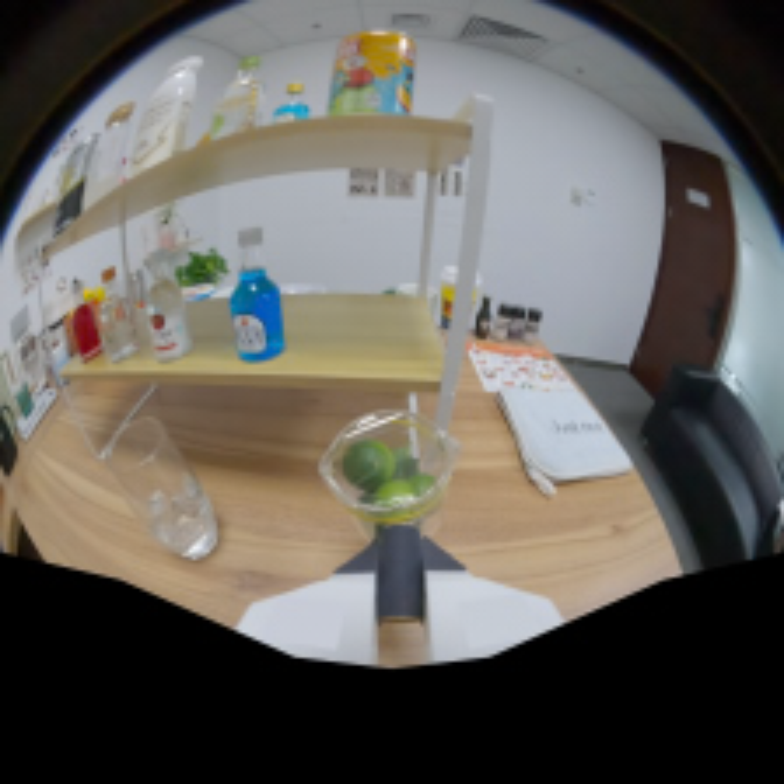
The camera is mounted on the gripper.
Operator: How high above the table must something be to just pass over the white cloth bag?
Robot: 2.2 cm
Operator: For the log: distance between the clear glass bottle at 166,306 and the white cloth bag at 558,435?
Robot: 46.7 cm
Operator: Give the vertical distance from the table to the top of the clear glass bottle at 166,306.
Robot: 24.7 cm
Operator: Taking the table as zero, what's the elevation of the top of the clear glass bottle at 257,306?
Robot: 25.2 cm
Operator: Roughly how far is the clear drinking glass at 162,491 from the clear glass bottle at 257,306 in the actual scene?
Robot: 15.1 cm
